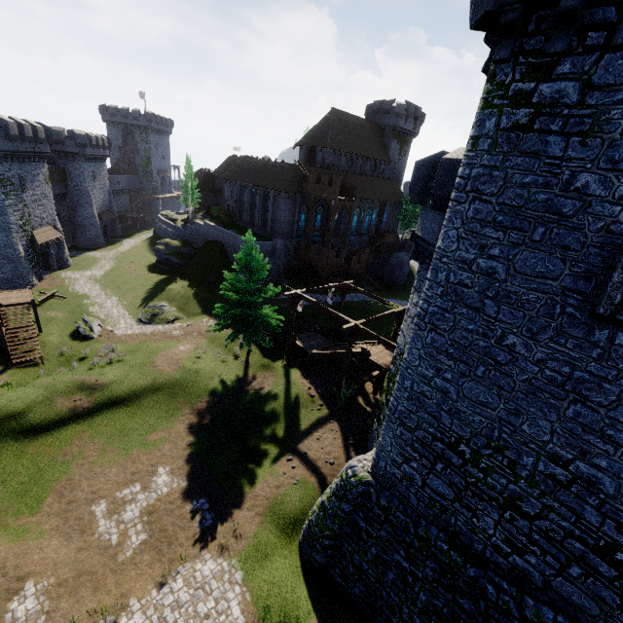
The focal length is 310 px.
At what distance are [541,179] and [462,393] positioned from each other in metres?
5.54

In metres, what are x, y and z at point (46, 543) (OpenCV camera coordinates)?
(-11.20, 9.81, 13.16)

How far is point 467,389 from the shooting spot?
857 cm

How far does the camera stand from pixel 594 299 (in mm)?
6277

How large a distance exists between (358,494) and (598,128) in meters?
12.5

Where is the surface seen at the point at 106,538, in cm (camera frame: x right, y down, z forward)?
(-908, 1007, 1380)

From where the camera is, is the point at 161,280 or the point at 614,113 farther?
the point at 161,280

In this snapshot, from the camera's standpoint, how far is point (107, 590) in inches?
476

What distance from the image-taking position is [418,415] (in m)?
9.91

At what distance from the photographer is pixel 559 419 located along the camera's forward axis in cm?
712

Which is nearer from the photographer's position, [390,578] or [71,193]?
[390,578]

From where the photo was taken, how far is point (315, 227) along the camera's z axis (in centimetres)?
4403

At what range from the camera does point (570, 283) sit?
21.4 ft

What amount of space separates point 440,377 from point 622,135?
253 inches

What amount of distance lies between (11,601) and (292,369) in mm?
18541

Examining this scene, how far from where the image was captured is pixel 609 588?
6992 millimetres

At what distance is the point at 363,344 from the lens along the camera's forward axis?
84.5ft

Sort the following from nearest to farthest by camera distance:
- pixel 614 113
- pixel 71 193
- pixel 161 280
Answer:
pixel 614 113
pixel 161 280
pixel 71 193

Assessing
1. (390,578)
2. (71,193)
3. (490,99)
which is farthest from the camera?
(71,193)

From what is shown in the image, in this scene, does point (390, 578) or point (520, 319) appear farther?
point (390, 578)

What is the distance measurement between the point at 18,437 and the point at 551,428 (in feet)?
81.4

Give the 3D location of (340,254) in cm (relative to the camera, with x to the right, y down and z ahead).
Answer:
(357, -708, 3872)

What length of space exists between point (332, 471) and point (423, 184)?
16040 millimetres
